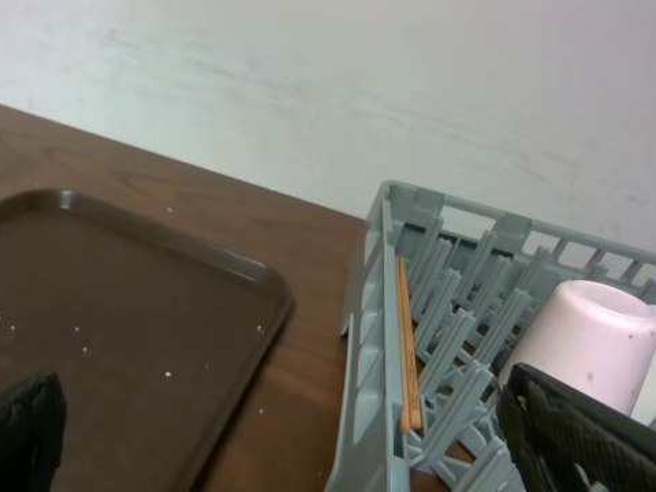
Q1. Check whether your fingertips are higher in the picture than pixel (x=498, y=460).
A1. Yes.

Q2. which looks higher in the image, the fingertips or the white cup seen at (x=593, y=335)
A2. The white cup seen at (x=593, y=335) is higher in the image.

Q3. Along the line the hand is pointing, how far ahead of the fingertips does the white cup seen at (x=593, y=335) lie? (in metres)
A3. 0.141 metres ahead.

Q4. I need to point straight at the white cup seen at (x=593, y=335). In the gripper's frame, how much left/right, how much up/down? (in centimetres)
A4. Move the gripper 18.5 centimetres right and 8.4 centimetres down.

